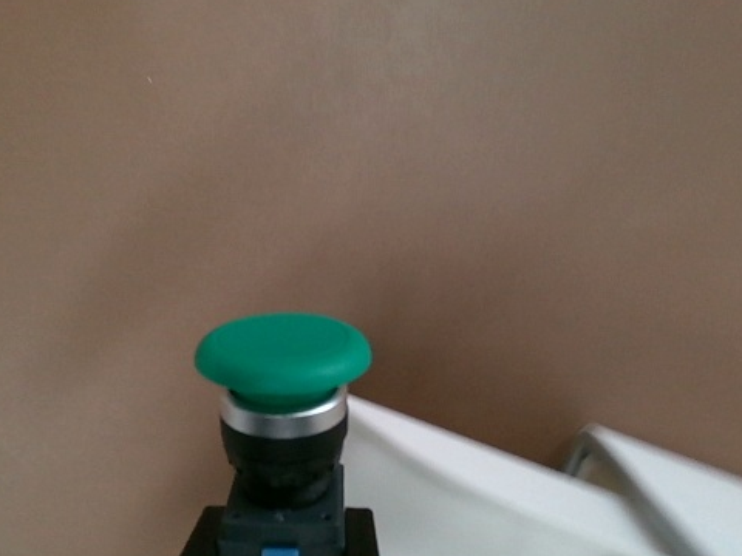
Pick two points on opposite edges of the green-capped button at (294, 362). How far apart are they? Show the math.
Actual span ~ 4.0 cm
Opposite edges: (195, 362), (368, 362)
Span in the image = 368 - 195 = 173 px
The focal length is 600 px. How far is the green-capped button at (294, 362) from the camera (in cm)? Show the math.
Depth = focal length * actual span / span in the image = 600 * 4.0 / 173 = 13.9 cm
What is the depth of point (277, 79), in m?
0.34
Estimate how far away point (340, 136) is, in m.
0.34
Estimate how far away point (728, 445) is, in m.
0.37
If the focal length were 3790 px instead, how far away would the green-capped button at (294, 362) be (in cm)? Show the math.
Depth = focal length * actual span / span in the image = 3790 * 4.0 / 173 = 87.6 cm
